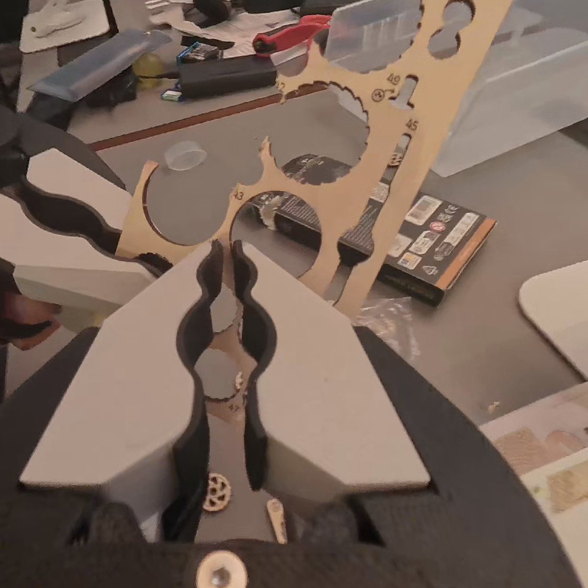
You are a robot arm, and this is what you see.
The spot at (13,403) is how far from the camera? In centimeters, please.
roughly 6.9 cm

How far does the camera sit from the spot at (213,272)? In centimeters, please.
roughly 11.9 cm

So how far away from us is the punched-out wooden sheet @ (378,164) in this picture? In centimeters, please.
roughly 13.9 cm

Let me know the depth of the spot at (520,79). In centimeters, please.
roughly 37.7 cm

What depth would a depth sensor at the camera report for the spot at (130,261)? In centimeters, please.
roughly 14.5 cm

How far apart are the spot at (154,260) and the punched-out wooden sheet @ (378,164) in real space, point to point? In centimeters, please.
roughly 8.4 cm

